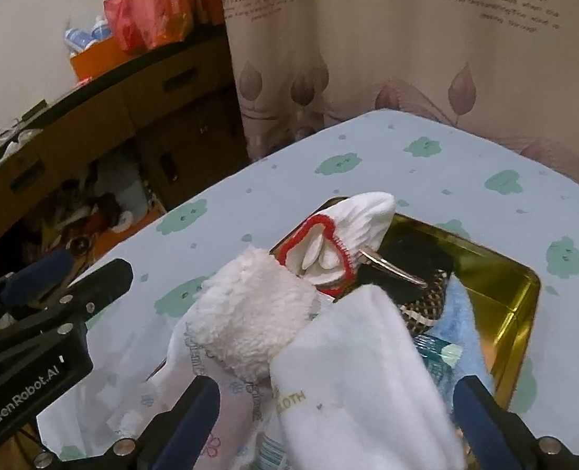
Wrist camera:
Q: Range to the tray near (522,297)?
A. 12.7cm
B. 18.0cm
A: B.
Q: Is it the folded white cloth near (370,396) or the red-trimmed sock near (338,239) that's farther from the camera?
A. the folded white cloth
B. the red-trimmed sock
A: B.
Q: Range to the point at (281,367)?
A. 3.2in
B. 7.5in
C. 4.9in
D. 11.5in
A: C.
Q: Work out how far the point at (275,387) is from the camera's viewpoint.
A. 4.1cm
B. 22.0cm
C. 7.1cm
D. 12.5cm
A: D.
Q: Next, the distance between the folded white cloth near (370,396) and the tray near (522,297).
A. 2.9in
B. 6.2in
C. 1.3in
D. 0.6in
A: B.
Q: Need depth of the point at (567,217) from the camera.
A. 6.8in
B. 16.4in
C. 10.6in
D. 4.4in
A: C.
